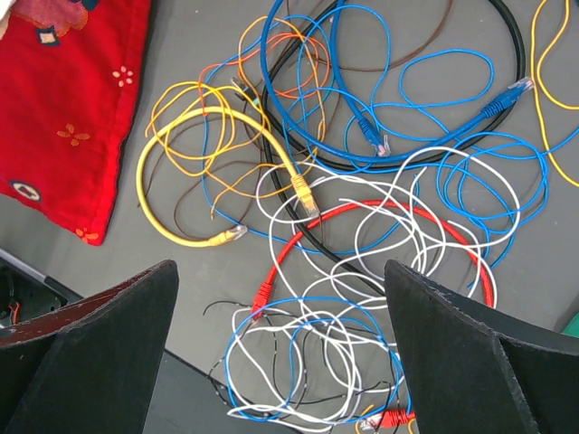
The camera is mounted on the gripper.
[request] Measure the sideways offset of the red cloth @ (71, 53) from the jaws. Round it.
[reply] Roughly 23 cm to the left for the red cloth.
